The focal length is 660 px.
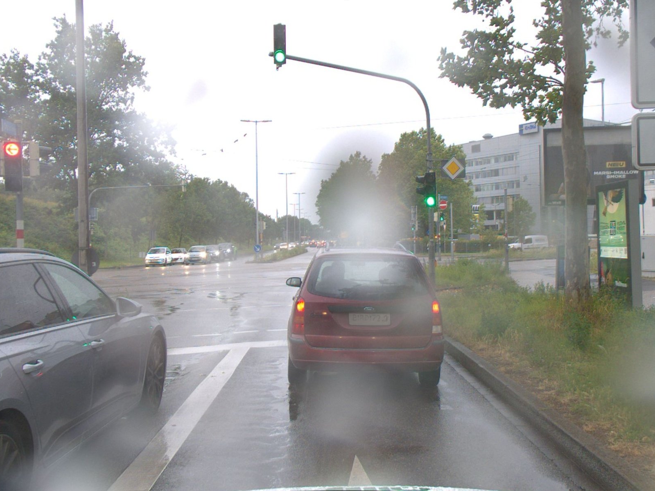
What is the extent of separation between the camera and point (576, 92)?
6.38 metres

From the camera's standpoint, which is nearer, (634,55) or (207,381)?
(634,55)

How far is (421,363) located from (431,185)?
10.2m

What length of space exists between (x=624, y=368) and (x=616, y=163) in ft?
6.33

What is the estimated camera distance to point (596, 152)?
6317 millimetres

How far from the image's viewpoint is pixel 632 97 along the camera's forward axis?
6234 millimetres

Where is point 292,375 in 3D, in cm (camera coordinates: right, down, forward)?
(-34, 119, 635)

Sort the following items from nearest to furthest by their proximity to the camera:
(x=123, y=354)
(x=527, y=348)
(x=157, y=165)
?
(x=123, y=354)
(x=527, y=348)
(x=157, y=165)

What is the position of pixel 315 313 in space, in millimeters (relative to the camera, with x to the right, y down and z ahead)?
(-120, 630, 6475)

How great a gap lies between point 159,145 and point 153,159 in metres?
2.20

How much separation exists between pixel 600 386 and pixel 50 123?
60.6 metres

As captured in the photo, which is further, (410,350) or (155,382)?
(410,350)

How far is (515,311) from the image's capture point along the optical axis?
10.8m

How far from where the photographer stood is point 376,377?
251 inches

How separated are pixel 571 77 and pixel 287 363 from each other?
3.82m

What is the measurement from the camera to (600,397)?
6.19 m

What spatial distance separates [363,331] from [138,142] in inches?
2402

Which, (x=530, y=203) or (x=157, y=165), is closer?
(x=530, y=203)

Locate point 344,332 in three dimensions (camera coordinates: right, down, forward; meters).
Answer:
(0.16, 0.81, 6.42)

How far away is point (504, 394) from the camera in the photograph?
6554 millimetres

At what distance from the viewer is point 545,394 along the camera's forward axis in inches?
245

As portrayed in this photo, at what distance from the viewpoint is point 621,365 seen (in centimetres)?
668

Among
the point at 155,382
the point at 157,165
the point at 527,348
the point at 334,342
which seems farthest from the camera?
the point at 157,165
